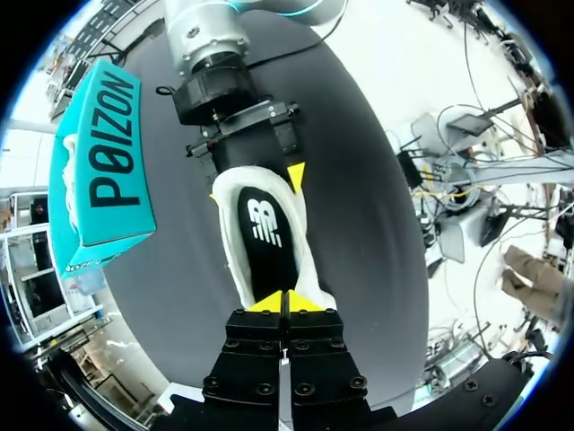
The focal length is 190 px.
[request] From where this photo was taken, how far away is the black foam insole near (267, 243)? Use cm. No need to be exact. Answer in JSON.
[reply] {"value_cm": 22}
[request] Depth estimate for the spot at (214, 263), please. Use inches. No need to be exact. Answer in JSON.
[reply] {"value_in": 11}
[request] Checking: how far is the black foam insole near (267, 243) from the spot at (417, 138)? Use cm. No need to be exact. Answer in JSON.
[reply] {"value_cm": 96}
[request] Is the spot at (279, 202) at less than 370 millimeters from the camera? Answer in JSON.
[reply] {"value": true}
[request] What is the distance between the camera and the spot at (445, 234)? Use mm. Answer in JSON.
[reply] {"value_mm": 753}
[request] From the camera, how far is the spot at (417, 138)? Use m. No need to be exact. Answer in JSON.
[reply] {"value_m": 0.73}
